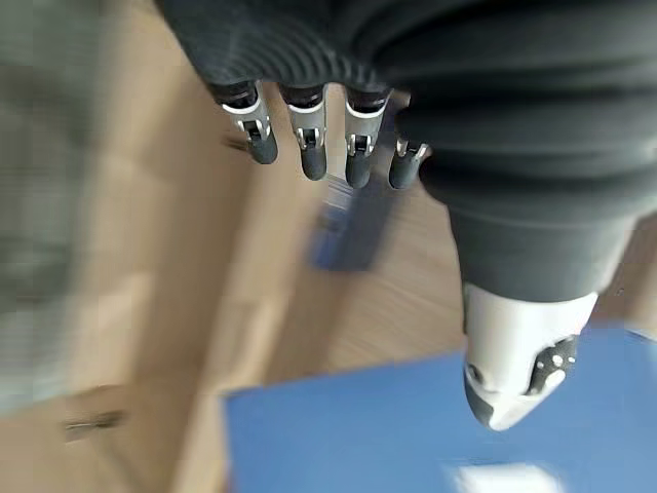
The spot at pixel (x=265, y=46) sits 67 millimeters from the camera.
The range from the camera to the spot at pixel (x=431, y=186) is 70 millimeters.
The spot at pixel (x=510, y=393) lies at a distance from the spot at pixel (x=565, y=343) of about 21 millimeters.
